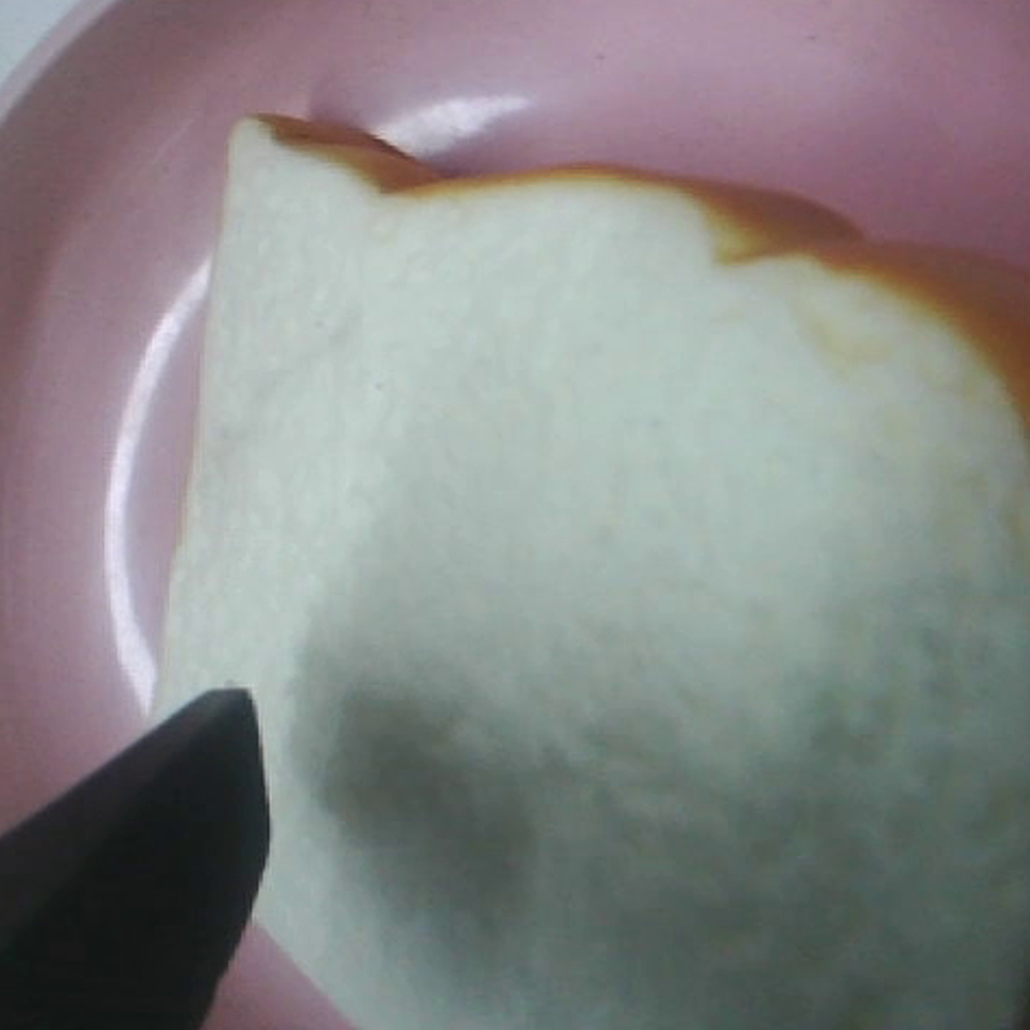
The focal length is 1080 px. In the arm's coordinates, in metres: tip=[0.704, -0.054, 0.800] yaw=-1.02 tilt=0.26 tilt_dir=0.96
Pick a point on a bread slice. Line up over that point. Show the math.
Bread slice: pixel (676, 557)
Going straight down, the gripper lands at: (629, 648)
Gap right in the picture ≈ 0.007 m
Gap up in the picture ≈ 0.026 m
Picture right, in the arm's axes = (cos(yaw), sin(yaw)) = (cos(-1.02), sin(-1.02)) = (0.523, -0.852)
Picture up, in the arm's axes = (-sin(yaw), cos(yaw)) = (0.852, 0.523)
Move = gap right · picture right + gap up · picture up = 0.007 · (0.523, -0.852) + 0.026 · (0.852, 0.523) = (0.026, 0.008) m
Target = tip + move = (0.704, -0.054) + (0.026, 0.008) = (0.730, -0.046) m
Distance to move = √(0.026² + 0.008²) = 0.027 m
Lined up already (within 0.02 m)? 0.027 ≥ 0.02, so no
